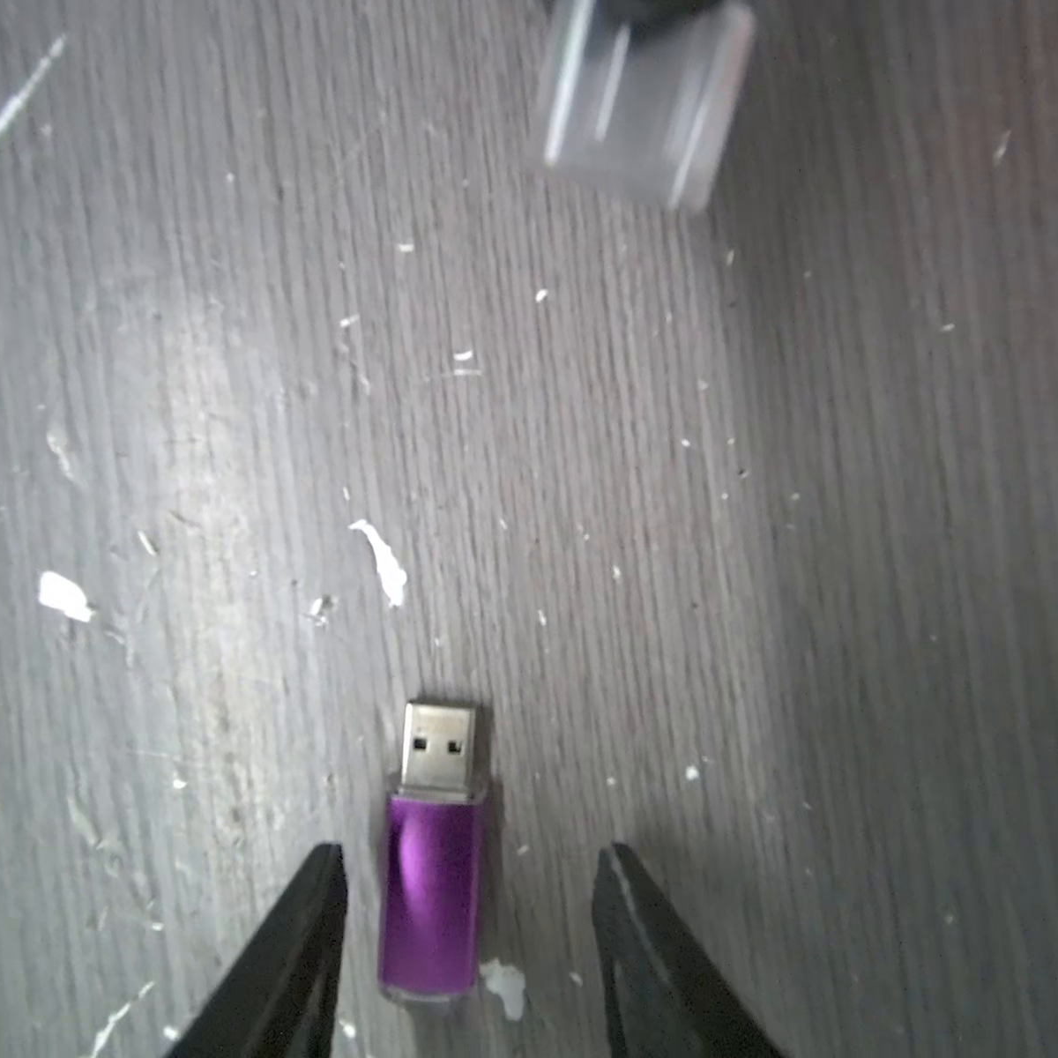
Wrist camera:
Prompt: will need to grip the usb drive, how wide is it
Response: 17 mm

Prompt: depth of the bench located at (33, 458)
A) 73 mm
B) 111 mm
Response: B)

